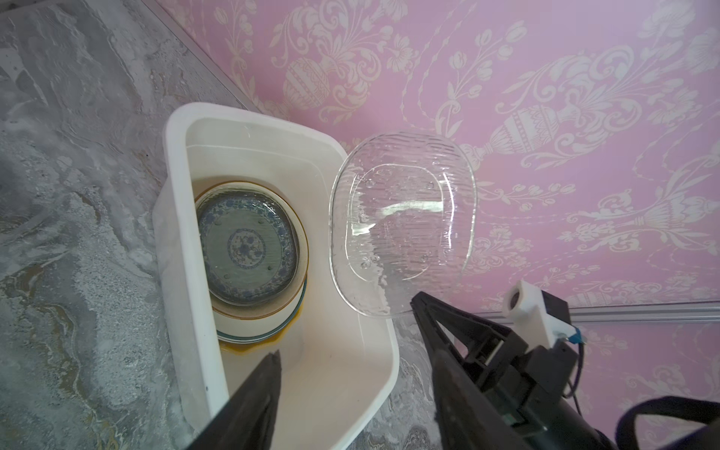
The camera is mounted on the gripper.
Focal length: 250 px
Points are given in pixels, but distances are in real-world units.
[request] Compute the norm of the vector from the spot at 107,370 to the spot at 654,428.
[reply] approx 100.0 centimeters
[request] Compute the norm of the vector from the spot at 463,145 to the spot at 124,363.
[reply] approx 56.8 centimeters
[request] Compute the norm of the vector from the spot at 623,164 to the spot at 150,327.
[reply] approx 74.0 centimeters
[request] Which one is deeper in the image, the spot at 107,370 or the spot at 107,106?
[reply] The spot at 107,106, it's more distant.
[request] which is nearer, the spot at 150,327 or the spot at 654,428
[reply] The spot at 150,327 is closer.
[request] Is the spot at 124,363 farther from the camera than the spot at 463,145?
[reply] no
